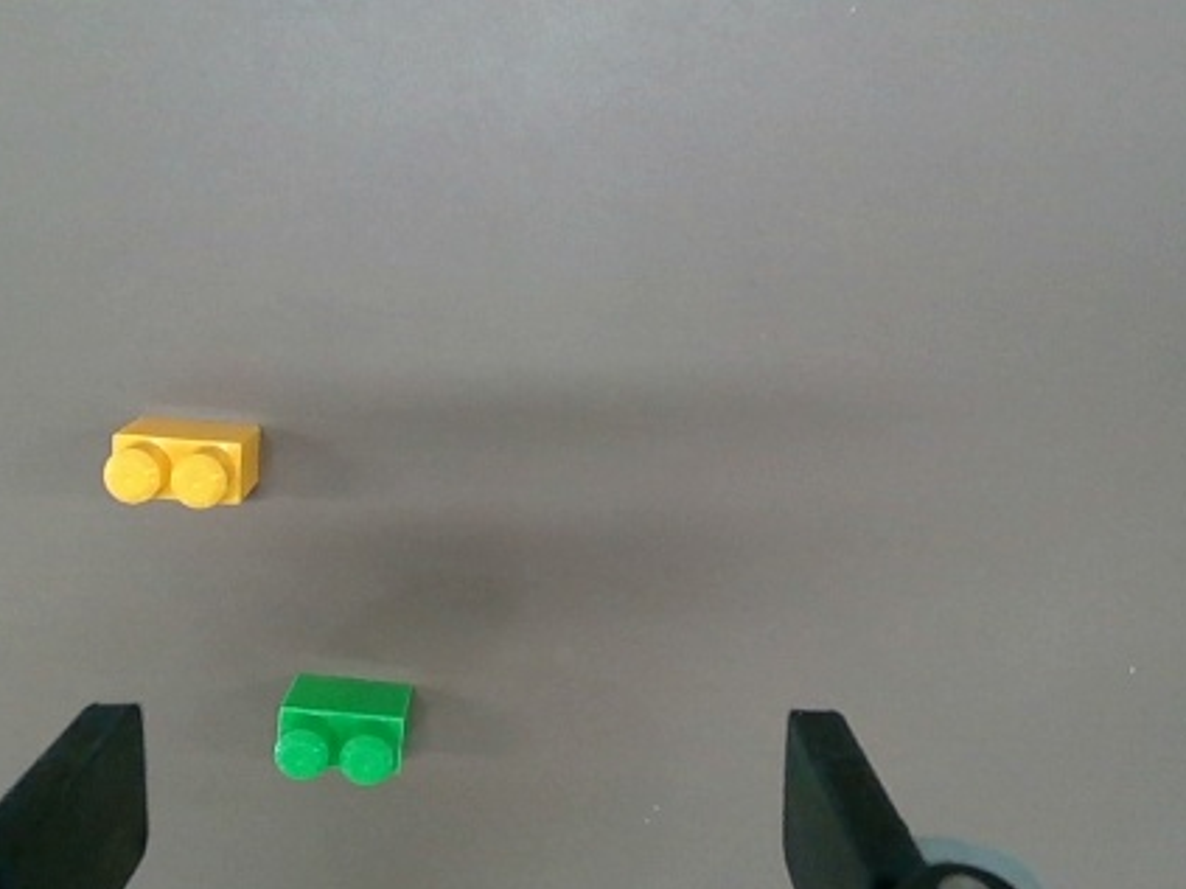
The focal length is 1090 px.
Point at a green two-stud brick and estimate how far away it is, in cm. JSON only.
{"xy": [343, 730], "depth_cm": 54.2}
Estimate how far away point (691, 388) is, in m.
0.56
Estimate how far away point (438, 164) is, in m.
0.54
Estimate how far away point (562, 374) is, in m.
0.56
